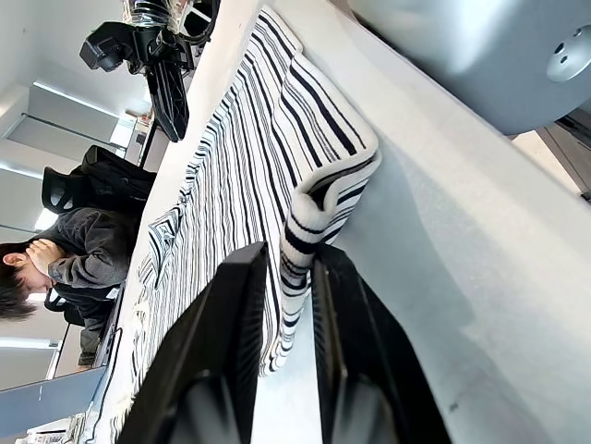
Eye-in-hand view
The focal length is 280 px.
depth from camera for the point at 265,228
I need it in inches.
6.7 in
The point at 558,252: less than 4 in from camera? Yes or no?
yes
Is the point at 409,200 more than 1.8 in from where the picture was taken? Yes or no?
yes
